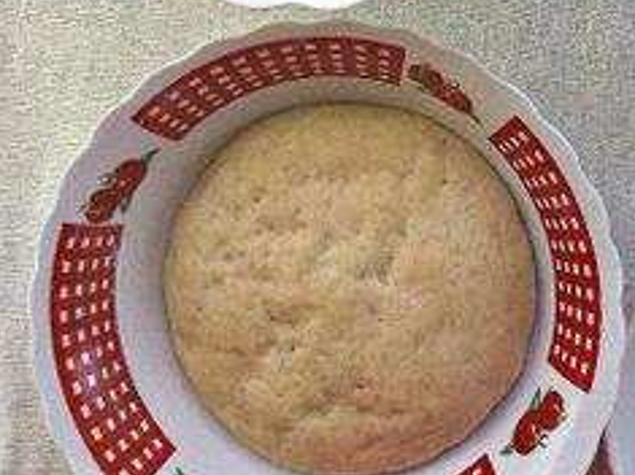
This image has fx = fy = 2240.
In this image, is the risen dough at (349, 290) over 50 cm away from the camera? Answer: yes
Estimate the distance from the camera to the spot at (182, 90). (in cm) Tell me briefly. Answer: Looks like 65.7 cm.
How far back from the lens is the spot at (174, 255) (cm)? Tell me briefly. Answer: Roughly 68.5 cm.
Quick one: depth of the spot at (271, 122) (cm)? Tell me briefly. Answer: 68.6 cm, roughly.
Tell me the distance between the spot at (174, 255) and the risen dough at (349, 290). (in cm) Tell me briefly. Answer: ~5.8 cm
Does the spot at (241, 244) fall at a range of less than 40 cm from the camera? Answer: no
